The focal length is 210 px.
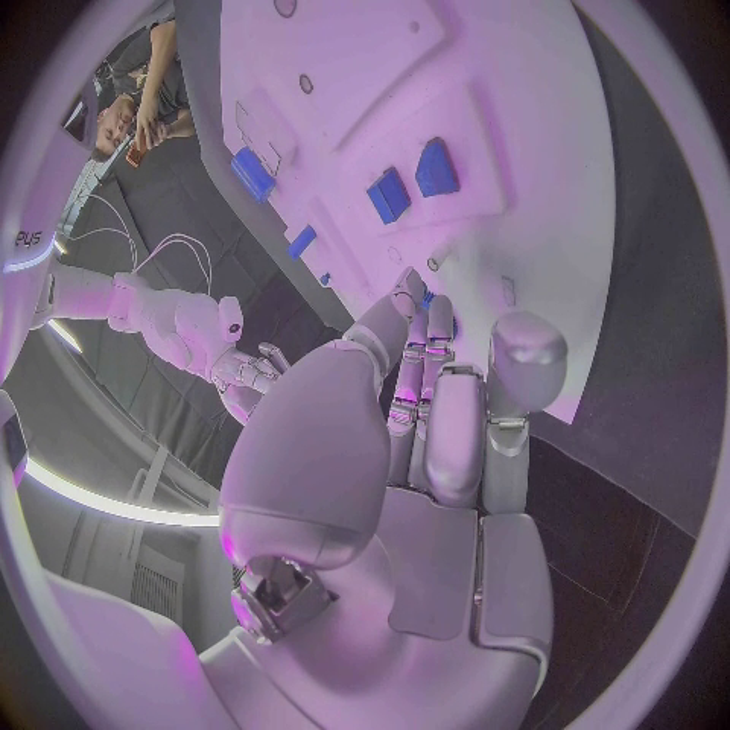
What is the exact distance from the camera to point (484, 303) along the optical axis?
13.6cm

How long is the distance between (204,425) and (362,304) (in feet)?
4.606

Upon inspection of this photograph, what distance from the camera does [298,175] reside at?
0.180m

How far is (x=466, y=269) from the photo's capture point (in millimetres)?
128

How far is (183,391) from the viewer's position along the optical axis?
102.6 cm

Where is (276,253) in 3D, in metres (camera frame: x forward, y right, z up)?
(0.577, -0.292, 0.286)

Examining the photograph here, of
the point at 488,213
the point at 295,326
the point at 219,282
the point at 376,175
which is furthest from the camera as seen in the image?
the point at 295,326

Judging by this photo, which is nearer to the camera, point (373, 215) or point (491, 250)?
point (491, 250)

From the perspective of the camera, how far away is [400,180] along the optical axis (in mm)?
106

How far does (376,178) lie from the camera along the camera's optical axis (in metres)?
0.119

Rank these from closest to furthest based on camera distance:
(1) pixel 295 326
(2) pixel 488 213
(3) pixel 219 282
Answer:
(2) pixel 488 213
(3) pixel 219 282
(1) pixel 295 326

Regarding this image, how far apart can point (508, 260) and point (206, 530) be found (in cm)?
269.0

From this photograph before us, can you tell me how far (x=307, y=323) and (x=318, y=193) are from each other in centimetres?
130.6

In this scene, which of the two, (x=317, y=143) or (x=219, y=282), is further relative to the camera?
(x=219, y=282)

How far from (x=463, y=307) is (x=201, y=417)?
1.546 m

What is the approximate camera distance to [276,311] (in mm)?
1313

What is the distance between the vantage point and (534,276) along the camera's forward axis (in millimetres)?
92

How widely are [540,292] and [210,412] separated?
1569 millimetres

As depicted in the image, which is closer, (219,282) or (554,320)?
(554,320)

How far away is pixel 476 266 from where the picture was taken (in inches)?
4.72

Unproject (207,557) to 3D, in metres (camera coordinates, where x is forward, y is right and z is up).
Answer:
(1.297, -1.544, -1.464)

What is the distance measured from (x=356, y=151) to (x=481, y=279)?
11.2cm

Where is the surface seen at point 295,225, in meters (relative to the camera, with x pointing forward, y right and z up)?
(0.273, -0.109, 0.169)
